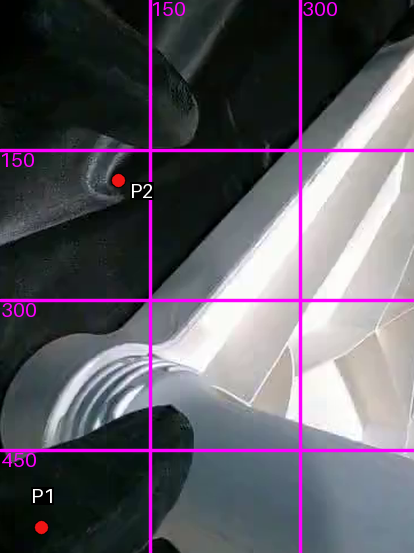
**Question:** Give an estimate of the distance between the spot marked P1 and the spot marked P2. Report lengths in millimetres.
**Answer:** 166

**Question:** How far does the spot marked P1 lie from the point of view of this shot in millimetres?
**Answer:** 70

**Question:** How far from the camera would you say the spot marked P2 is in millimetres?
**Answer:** 212

